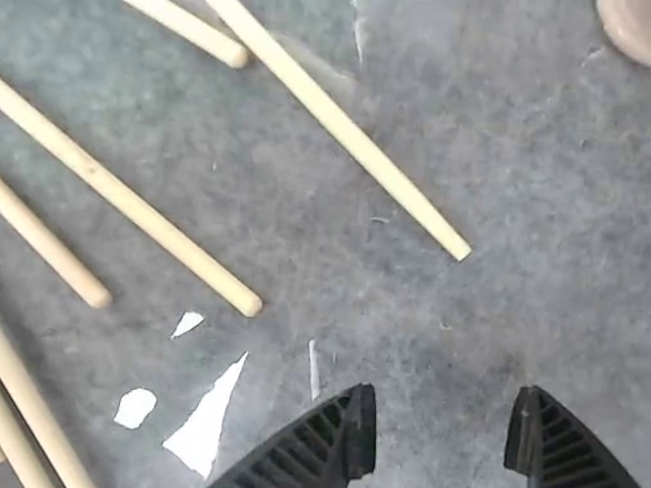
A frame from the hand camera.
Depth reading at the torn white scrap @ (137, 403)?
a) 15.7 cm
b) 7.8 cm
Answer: a
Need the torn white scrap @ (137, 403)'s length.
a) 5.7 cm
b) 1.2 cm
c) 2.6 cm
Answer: b
